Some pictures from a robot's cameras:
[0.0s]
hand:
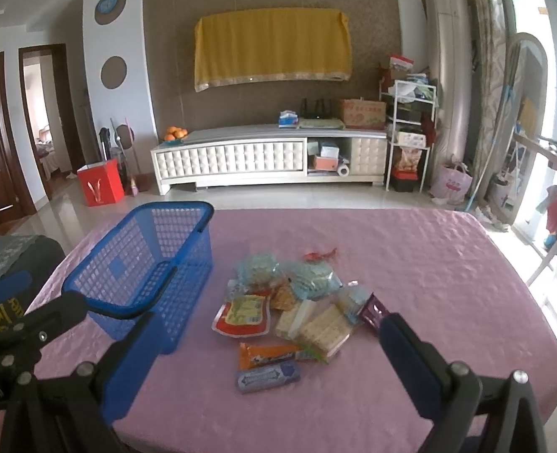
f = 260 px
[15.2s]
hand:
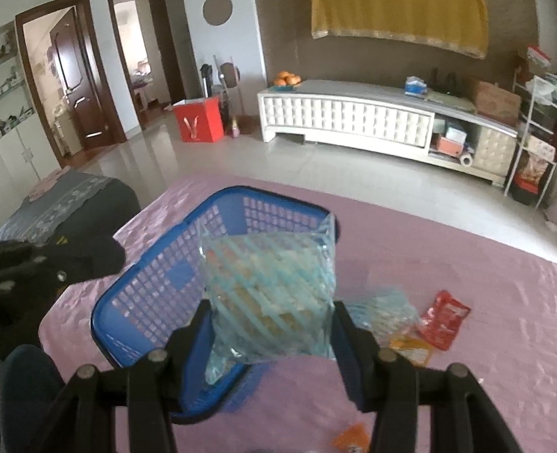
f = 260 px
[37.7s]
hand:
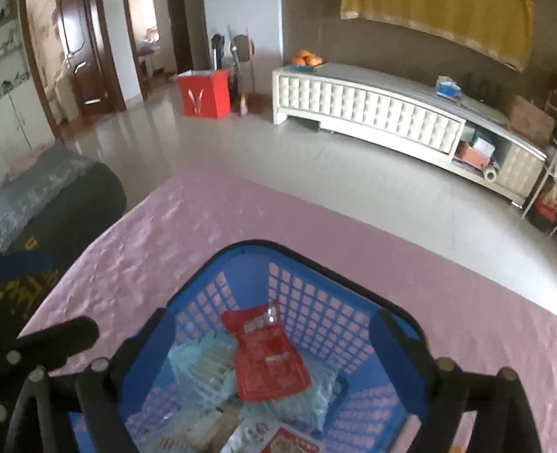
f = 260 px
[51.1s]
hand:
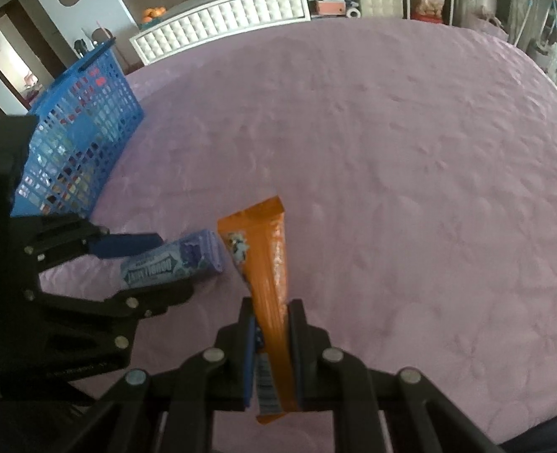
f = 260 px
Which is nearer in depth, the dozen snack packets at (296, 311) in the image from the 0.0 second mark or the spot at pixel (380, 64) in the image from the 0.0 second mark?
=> dozen snack packets at (296, 311) in the image from the 0.0 second mark
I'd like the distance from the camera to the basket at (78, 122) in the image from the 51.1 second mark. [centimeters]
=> 18.9
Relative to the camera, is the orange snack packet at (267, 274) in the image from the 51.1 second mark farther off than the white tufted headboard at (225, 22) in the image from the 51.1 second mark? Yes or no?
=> no
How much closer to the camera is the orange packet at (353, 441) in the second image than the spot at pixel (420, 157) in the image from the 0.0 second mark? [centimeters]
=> 141.6
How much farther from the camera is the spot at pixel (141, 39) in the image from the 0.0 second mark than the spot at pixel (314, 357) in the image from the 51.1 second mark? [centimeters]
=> 138.1
